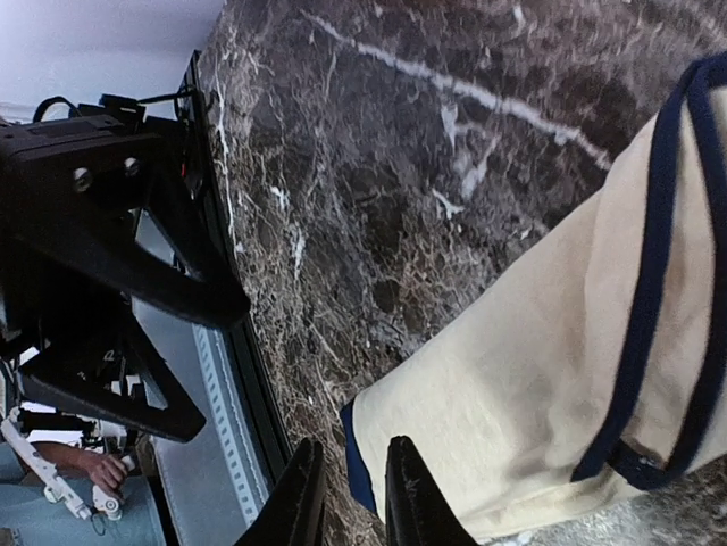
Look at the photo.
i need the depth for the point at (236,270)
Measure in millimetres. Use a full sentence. From the lens, the point at (236,270) is about 312 millimetres away.
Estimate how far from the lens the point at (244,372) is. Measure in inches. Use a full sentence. The distance between the lens and the point at (244,372) is 11.6 inches.
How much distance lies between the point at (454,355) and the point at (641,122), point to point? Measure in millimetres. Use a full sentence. The straight-line distance between the point at (454,355) and the point at (641,122) is 98 millimetres.
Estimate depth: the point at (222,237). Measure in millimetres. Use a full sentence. The point at (222,237) appears at a camera distance of 341 millimetres.
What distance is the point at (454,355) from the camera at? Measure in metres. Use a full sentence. The estimated depth of the point at (454,355) from the camera is 0.121 metres.
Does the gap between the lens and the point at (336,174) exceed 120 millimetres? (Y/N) Y
